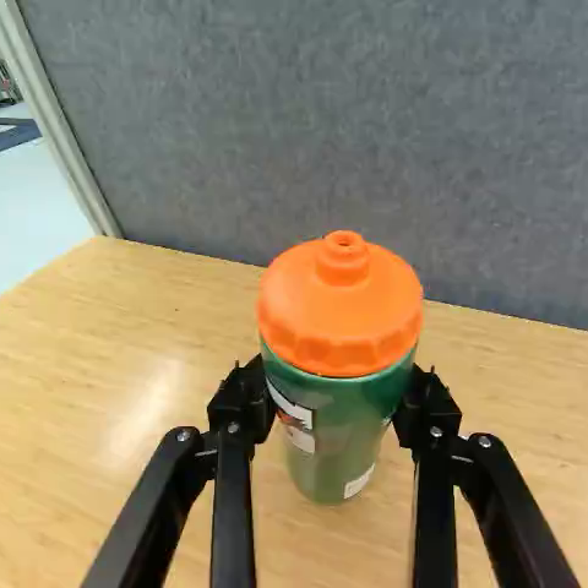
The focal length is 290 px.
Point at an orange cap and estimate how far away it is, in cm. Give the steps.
Location: (339, 303)
Opposite edges: (257, 303), (420, 303)
Size in the image = 420 - 257 = 163 px
Real size ~ 6.5 cm
Depth = focal length * real size / size in the image = 290 * 6.5 / 163 = 11.6 cm
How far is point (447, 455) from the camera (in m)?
0.116
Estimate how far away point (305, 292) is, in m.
0.114
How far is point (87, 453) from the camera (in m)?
0.277
